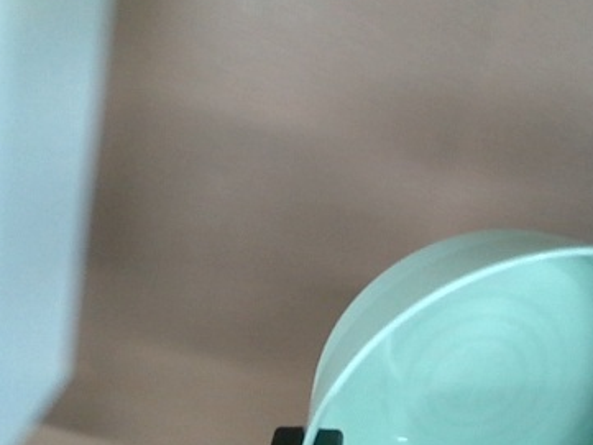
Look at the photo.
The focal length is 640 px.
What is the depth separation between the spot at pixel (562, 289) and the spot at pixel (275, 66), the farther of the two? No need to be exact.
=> 0.10 m
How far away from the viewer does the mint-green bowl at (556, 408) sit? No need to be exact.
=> 0.20 m
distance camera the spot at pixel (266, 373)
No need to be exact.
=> 0.33 m
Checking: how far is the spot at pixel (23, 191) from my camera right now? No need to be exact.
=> 0.24 m
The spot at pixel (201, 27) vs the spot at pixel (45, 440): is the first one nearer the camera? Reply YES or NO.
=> YES
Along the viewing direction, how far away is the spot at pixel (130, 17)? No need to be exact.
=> 0.29 m
